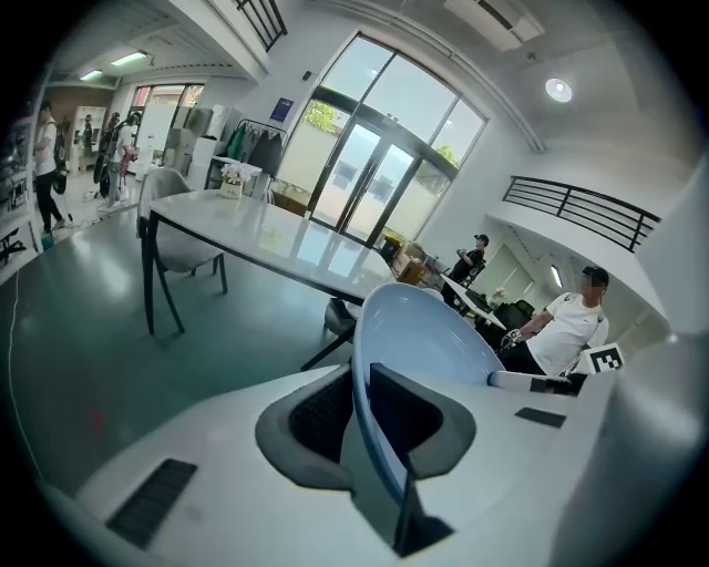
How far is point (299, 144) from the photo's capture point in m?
2.663

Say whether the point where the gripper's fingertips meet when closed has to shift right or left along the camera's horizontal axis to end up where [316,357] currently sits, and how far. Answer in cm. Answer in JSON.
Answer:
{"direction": "left", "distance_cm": 23.7}

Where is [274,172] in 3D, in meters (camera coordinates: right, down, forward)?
(-1.426, -1.910, 2.395)

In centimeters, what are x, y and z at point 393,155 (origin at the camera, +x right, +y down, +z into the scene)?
(76.2, -268.0, 297.3)

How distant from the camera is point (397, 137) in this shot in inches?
107.60

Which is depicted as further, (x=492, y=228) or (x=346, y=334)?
(x=492, y=228)

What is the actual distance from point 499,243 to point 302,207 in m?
5.148

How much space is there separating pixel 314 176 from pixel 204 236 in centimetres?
335.1

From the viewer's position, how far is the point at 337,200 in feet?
10.965

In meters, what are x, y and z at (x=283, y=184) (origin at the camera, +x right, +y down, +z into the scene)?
(-1.540, -2.055, 3.016)

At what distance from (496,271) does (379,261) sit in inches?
216.40

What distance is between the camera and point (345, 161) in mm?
2946

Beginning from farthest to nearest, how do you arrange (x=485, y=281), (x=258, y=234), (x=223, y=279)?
(x=485, y=281) > (x=223, y=279) > (x=258, y=234)

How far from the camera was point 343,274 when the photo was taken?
0.644 m

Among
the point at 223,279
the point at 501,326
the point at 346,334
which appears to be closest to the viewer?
the point at 346,334

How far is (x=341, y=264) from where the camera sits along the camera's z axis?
0.713 meters

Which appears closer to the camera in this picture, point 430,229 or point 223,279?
point 223,279

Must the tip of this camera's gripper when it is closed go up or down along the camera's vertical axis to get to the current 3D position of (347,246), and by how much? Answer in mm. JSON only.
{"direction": "up", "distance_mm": 267}

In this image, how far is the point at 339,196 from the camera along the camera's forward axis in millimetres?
3303

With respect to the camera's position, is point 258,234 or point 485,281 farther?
point 485,281

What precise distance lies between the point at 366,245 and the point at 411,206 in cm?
139.8

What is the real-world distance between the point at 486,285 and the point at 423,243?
9.813 feet

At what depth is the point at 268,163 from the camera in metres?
2.327

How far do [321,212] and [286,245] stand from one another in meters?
3.190

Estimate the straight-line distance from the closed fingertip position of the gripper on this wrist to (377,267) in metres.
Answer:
0.827

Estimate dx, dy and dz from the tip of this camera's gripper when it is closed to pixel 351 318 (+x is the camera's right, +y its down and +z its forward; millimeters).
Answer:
(-37, 131, 753)

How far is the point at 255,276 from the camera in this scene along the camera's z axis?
1386 mm
